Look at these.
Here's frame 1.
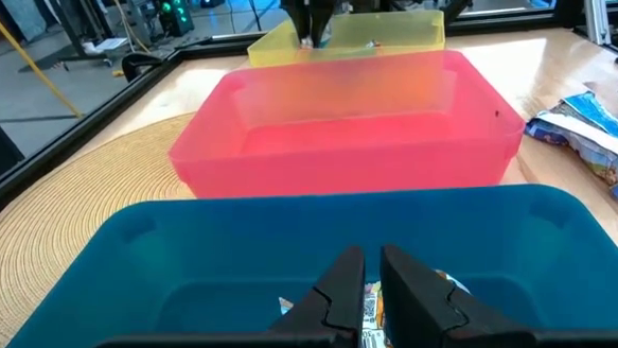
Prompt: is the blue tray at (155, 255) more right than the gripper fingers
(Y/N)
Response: N

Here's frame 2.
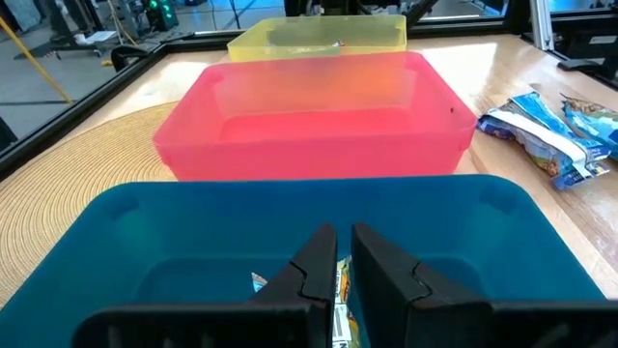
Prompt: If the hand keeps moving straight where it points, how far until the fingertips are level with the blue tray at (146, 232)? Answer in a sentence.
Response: It's 9.4 cm.

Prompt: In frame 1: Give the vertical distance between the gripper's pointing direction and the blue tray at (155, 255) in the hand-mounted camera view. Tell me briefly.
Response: 5.4 cm down in the wrist view.

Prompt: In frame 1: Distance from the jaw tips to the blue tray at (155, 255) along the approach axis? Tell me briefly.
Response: 9.3 cm from the fingertips.

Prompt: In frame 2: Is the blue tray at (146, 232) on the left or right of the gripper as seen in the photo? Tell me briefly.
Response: From what I can see, left.

